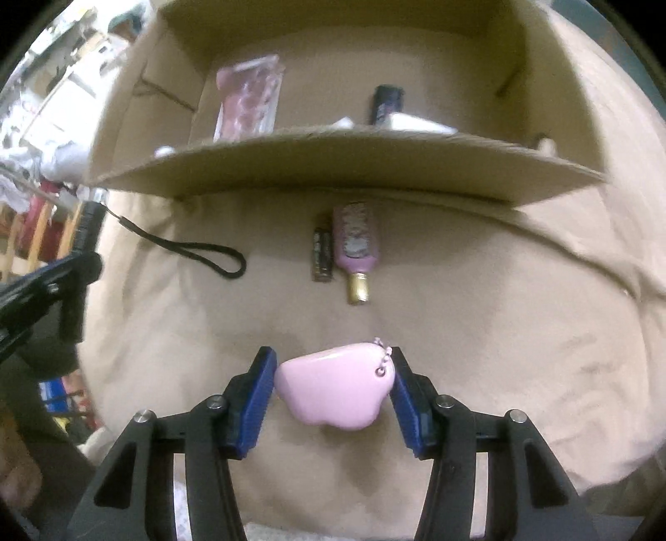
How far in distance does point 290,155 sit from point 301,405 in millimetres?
103

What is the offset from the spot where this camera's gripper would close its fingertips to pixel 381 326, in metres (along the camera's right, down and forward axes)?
(0.026, -0.016, 0.008)

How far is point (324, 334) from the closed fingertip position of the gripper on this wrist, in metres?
0.02

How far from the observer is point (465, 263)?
13.4 cm

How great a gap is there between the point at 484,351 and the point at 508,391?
0.103ft

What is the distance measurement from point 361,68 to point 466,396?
24.1cm

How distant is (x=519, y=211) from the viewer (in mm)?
130

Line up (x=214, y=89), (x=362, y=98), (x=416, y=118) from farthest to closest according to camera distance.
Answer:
(x=214, y=89) → (x=362, y=98) → (x=416, y=118)

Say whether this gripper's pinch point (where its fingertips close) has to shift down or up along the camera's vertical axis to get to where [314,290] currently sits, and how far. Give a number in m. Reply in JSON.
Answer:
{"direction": "up", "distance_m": 0.035}

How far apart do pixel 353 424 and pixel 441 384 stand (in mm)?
58

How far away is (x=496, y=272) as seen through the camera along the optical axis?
12.9cm

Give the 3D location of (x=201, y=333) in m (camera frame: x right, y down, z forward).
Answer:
(-0.087, 0.030, 0.155)

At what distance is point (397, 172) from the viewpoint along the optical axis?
0.355ft

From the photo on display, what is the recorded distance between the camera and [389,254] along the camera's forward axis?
14.3 centimetres

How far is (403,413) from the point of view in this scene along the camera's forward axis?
0.08 metres

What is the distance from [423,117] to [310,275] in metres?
0.14

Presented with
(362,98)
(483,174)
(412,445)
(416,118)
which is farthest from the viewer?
(362,98)

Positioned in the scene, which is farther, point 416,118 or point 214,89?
point 214,89

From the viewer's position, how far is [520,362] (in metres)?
0.12

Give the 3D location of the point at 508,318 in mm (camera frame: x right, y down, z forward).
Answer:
(102, 17, 123)

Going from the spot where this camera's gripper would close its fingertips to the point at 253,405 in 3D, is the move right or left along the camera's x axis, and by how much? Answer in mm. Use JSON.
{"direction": "left", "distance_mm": 28}

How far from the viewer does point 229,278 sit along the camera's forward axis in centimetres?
15.9

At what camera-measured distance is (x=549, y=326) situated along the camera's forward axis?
0.377 feet

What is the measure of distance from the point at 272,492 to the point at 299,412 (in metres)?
0.09

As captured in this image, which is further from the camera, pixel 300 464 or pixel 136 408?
pixel 136 408

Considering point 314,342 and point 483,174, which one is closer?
point 483,174

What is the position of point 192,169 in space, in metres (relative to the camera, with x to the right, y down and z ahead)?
(-0.070, -0.060, 0.105)
